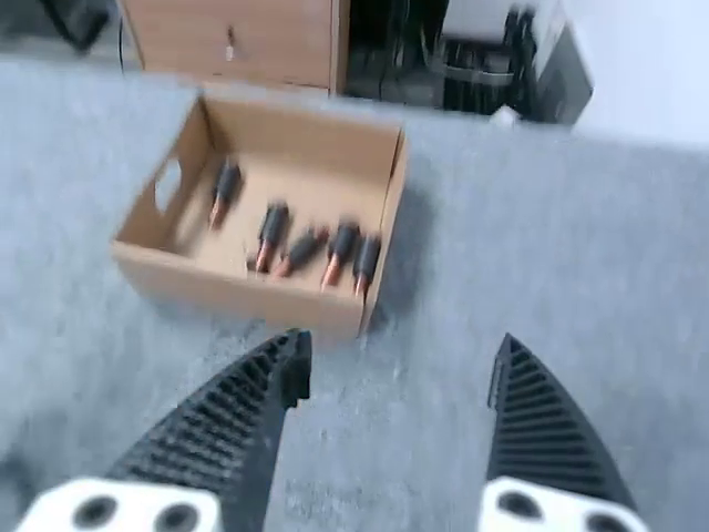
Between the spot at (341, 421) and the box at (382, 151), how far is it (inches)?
8.9in

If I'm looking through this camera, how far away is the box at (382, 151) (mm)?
437mm

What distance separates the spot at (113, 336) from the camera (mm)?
381mm

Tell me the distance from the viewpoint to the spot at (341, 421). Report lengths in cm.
35.6cm

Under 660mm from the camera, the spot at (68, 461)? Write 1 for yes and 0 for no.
1

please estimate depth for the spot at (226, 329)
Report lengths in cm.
38.7cm

